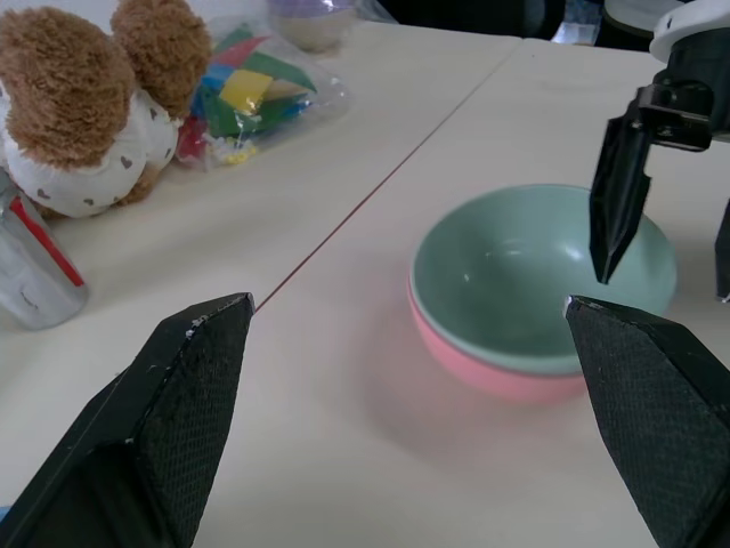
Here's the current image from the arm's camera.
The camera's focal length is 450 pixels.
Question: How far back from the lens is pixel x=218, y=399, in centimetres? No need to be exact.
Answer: 8 centimetres

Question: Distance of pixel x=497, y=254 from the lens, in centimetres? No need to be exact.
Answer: 28 centimetres

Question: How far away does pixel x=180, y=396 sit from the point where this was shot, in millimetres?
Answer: 66 millimetres

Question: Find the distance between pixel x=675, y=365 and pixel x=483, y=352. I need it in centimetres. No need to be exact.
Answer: 14 centimetres

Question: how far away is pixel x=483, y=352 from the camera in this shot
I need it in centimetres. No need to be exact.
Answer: 21 centimetres

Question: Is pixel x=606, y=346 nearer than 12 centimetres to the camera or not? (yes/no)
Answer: yes

